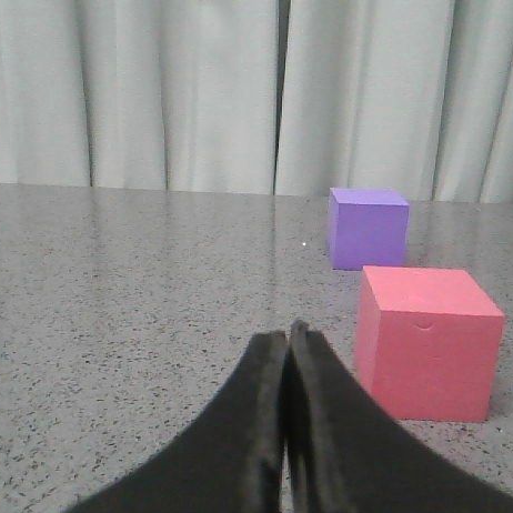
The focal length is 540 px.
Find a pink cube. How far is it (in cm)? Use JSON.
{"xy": [430, 327], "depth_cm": 26.1}
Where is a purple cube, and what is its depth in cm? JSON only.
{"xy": [368, 221], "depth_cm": 46.0}
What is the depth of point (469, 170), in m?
0.72
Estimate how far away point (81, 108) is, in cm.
70.0
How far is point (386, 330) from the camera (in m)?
0.26
